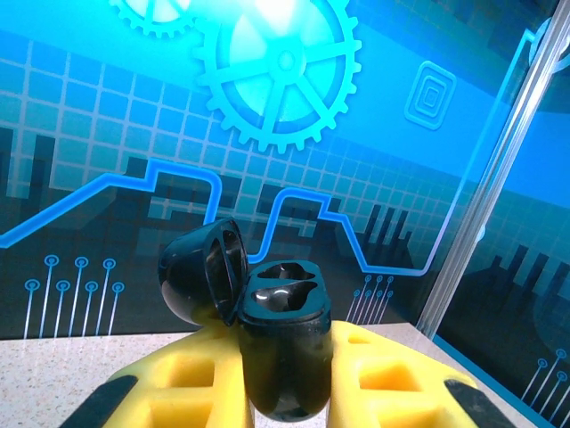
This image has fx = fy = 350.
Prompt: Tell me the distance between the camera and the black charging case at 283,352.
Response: 0.066m

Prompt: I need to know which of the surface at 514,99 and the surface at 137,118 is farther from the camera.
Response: the surface at 514,99

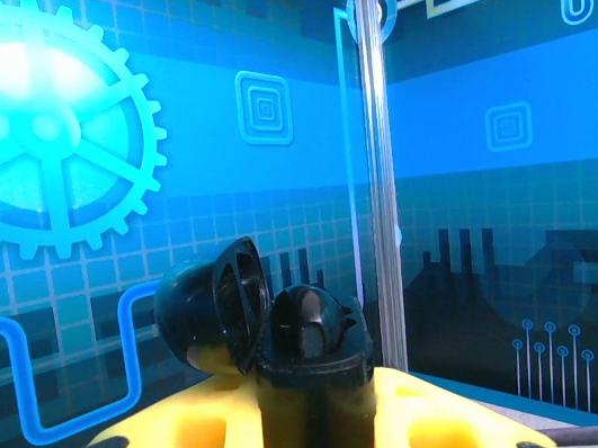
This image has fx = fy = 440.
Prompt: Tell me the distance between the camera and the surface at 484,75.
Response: 0.749m

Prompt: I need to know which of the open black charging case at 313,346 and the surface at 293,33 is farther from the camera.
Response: the surface at 293,33

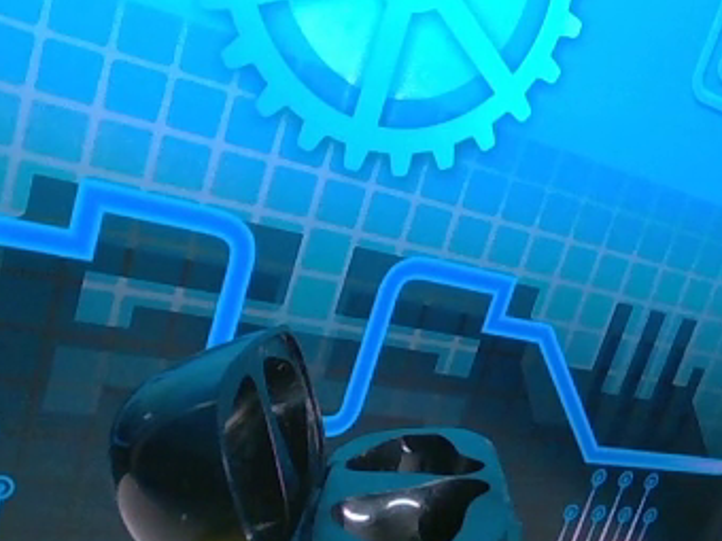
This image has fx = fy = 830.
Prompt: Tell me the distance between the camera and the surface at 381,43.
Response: 0.562m

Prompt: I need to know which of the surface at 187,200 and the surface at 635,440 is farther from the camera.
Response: the surface at 635,440

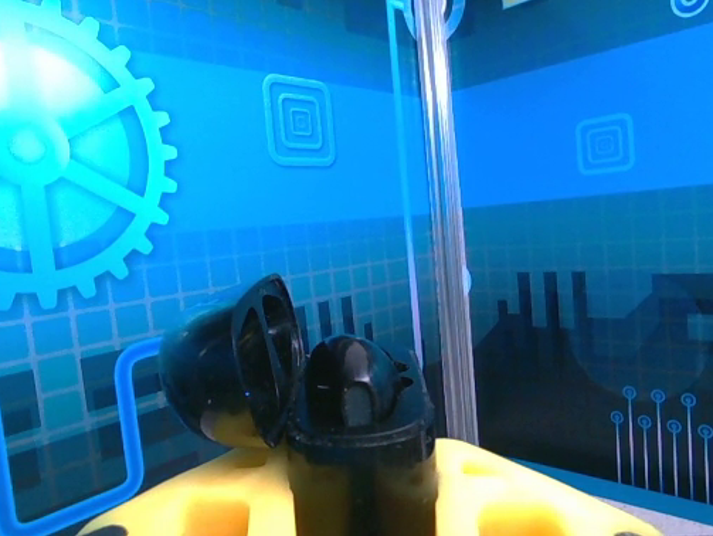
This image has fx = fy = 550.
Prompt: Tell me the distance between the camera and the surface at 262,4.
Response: 0.687m

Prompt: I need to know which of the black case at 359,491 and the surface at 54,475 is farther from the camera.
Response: the surface at 54,475

